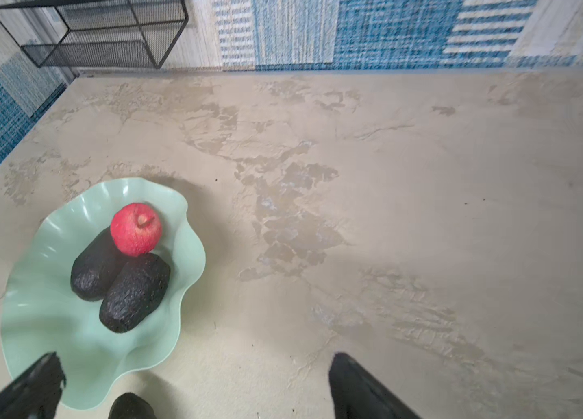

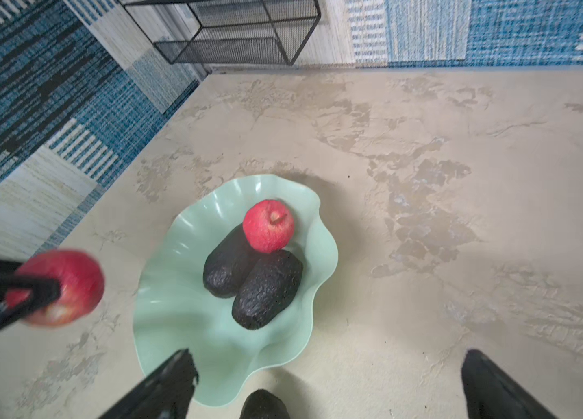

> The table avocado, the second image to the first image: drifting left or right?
Left.
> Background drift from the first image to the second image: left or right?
Right.
